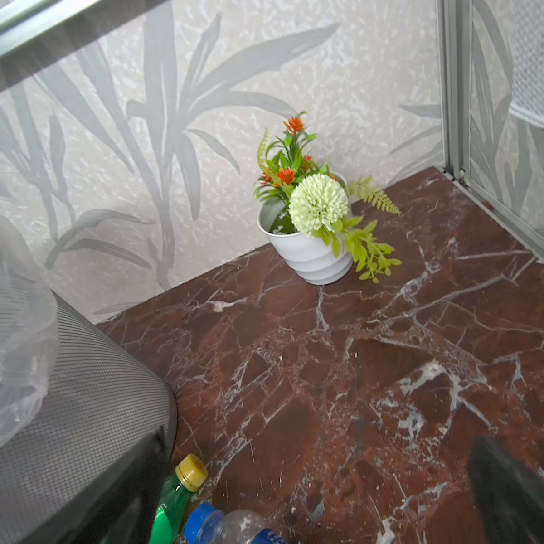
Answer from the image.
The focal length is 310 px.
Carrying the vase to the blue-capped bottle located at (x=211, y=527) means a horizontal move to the left in the frame.
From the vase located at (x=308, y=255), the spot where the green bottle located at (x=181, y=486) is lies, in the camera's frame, 0.125 metres to the left, 0.221 metres down and 0.091 metres back.
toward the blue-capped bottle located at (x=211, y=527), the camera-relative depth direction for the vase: closer
